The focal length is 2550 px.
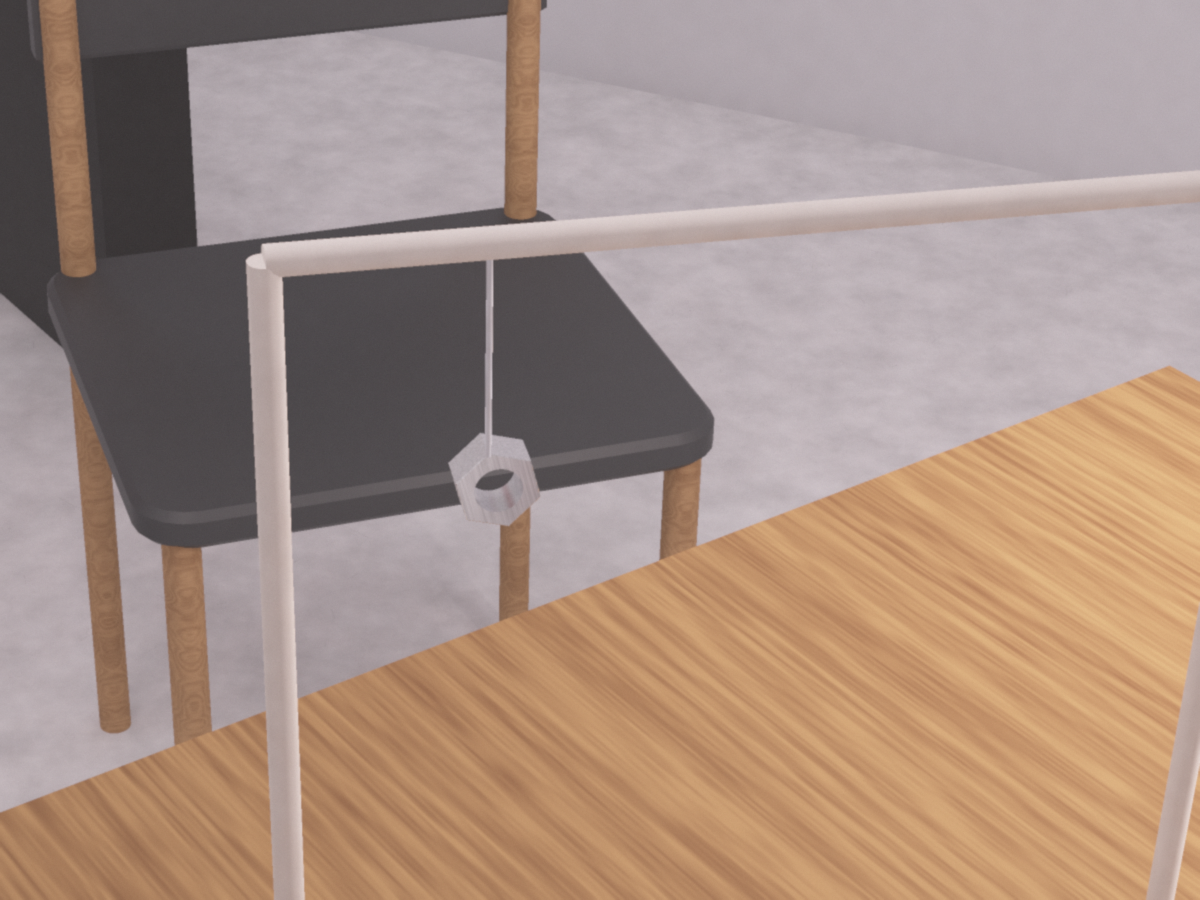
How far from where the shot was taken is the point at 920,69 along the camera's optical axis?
135.22 inches

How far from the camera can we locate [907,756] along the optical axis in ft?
4.016

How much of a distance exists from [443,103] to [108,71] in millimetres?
979

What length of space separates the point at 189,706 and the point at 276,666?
1029 millimetres

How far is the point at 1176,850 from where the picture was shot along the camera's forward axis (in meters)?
0.990

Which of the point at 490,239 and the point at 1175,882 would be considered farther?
the point at 1175,882

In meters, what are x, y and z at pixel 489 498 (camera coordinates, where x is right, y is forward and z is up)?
(-0.037, 0.847, -0.016)

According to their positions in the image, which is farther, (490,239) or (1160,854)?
(1160,854)

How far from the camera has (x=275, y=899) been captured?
2.947 feet

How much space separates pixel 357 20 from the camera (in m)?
2.060

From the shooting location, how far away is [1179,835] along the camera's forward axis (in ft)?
3.235

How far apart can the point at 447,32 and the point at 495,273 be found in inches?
66.78

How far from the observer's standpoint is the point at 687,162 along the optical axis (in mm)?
3424

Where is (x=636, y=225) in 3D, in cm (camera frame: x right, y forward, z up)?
(1.1, 79.5, 7.0)

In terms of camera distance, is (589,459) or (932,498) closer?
(932,498)

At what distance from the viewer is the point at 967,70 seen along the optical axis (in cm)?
340.6
